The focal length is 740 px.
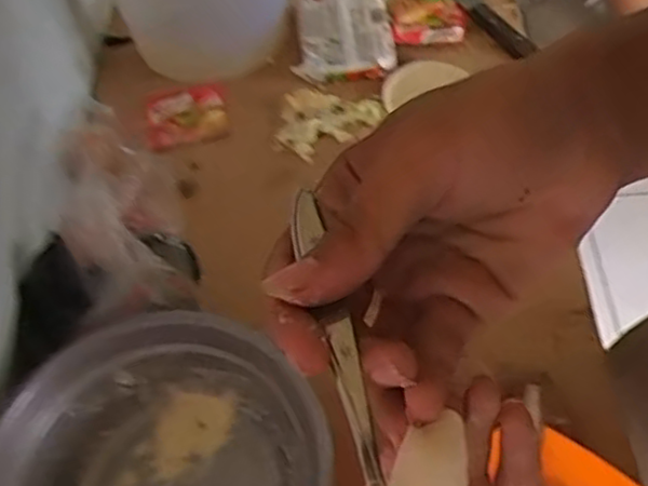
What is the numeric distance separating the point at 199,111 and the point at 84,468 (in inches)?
14.92

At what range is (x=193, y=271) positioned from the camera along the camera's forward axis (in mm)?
694

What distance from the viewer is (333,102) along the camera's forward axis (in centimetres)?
77.2

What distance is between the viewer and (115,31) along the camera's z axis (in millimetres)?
864

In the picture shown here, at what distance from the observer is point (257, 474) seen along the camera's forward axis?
1.853 ft

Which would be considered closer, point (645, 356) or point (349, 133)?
point (645, 356)

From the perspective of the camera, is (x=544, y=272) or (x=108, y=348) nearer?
(x=544, y=272)

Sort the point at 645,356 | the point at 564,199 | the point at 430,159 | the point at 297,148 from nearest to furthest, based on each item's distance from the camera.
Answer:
the point at 430,159 < the point at 564,199 < the point at 645,356 < the point at 297,148

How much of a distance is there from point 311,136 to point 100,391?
315 mm

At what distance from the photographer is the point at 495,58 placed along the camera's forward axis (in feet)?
2.584

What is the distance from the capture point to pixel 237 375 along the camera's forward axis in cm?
57.9

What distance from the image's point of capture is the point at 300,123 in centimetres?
75.6

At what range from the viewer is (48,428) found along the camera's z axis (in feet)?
1.866

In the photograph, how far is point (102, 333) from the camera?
57.0 cm

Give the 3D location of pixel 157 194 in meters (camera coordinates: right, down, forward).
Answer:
(-0.164, -0.048, 0.741)

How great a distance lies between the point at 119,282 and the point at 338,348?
0.445m

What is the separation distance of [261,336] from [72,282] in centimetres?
20.2

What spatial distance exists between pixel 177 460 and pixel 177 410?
0.130 feet

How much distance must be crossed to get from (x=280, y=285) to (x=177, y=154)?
56.2 centimetres

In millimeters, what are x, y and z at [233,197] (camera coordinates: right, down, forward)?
(-91, -46, 753)

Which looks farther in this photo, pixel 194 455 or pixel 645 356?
pixel 645 356

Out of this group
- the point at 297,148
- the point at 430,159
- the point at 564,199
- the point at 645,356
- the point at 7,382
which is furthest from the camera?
the point at 297,148

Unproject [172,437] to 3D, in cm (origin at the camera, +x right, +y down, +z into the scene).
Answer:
(-12.1, 15.6, 60.1)
